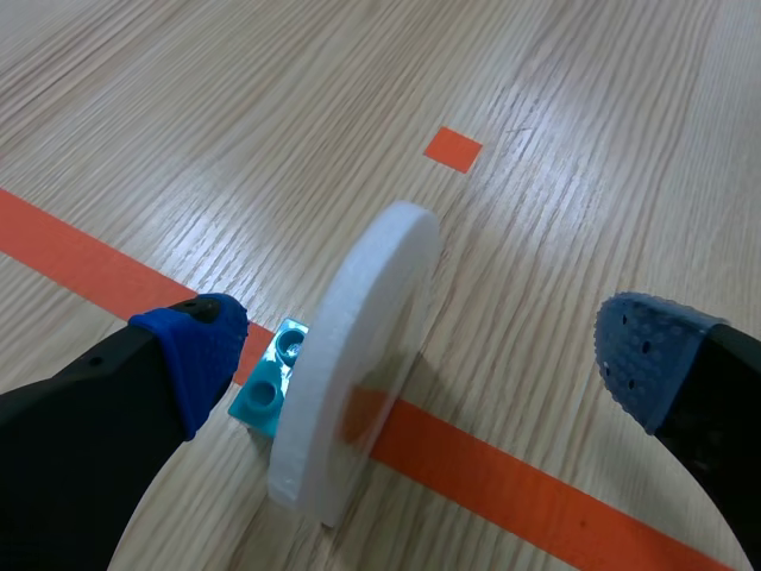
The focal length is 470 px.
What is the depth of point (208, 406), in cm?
10.1
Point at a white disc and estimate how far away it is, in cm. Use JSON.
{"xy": [347, 353], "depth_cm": 7.6}
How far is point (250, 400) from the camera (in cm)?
12.4
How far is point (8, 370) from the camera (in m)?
0.144
